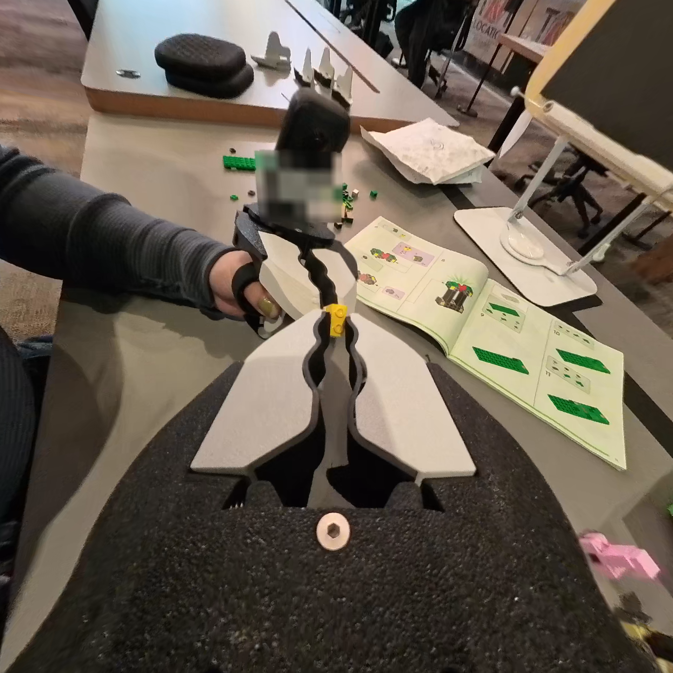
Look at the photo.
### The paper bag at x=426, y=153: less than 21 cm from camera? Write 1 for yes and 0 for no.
0

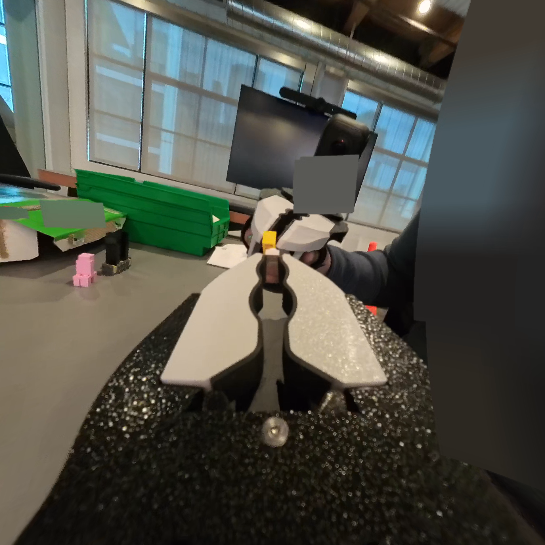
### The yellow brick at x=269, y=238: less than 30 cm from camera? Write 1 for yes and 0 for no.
1

